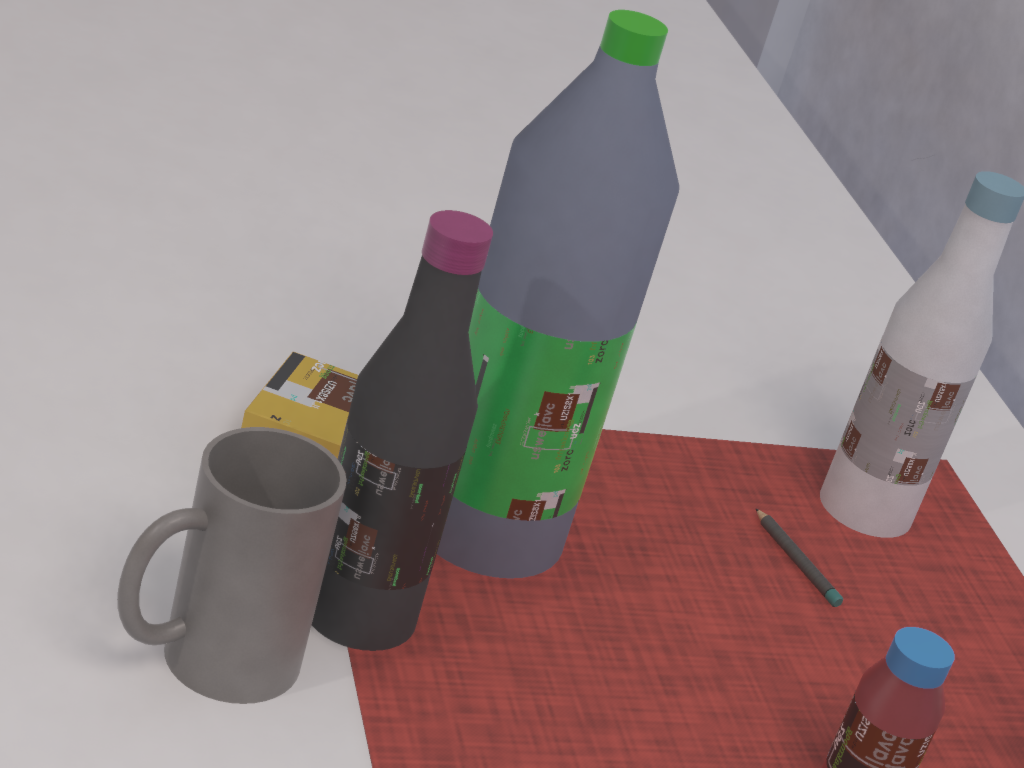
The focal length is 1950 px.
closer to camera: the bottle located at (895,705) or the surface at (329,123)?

The bottle located at (895,705).

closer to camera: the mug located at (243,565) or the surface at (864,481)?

The mug located at (243,565).

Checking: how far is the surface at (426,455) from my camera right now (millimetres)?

927mm.

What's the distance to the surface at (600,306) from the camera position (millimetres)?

982mm.

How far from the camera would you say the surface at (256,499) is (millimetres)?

949mm.

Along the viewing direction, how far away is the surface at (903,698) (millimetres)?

934mm.

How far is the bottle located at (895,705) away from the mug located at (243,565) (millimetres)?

318mm.

